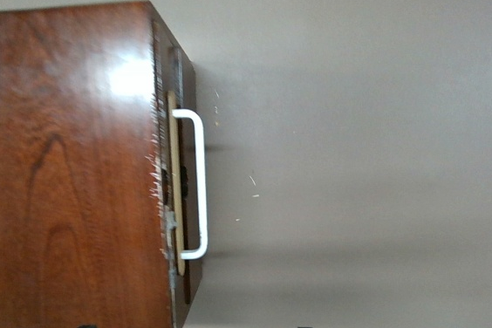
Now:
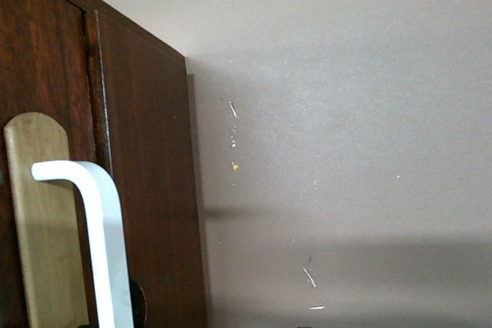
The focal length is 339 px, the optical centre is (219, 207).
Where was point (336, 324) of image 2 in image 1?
[264, 202]
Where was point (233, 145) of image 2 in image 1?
[216, 112]
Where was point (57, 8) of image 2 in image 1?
[172, 47]
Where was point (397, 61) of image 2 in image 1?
[294, 79]
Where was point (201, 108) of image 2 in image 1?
[198, 90]
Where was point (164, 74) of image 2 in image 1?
[189, 72]
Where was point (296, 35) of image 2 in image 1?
[250, 59]
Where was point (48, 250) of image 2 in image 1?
[176, 143]
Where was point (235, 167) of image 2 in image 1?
[217, 123]
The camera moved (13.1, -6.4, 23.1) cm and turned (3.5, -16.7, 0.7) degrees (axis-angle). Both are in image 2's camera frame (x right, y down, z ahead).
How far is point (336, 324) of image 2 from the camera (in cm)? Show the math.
Same point in image 1: (264, 202)
Lens distortion: small
With the camera's turn undone = (264, 202) rotated by (-3.5, 16.7, -0.7) degrees = (372, 222)
Disparity in y = 222 − 324 = -102 px
Pixels from centre = 222 − 207 = 15 px
Depth = (focal length × move down − pixels from centre × move ahead) ÷ disparity = (339 × (-6.4) − 15 × 23.1) ÷ (-102) = (-2169.6 − 346.5) ÷ (-102) = -2516.1 ÷ (-102) = 24.7 cm
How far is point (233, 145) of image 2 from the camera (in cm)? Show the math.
Same point in image 1: (216, 112)
Lens distortion: small
With the camera's turn undone = (216, 112) rotated by (-3.5, 16.7, -0.7) degrees = (316, 130)
Disparity in x = 316 − 233 = 83 px
Pixels from centre = 316 − 219 = 97 px
Depth = (focal length × move right − pixels from centre × move ahead) ÷ disparity = (339 × 13.1 − 97 × 23.1) ÷ 83 = (4440.9 − 2240.7) ÷ 83 = 2200.2 ÷ 83 = 26.5 cm
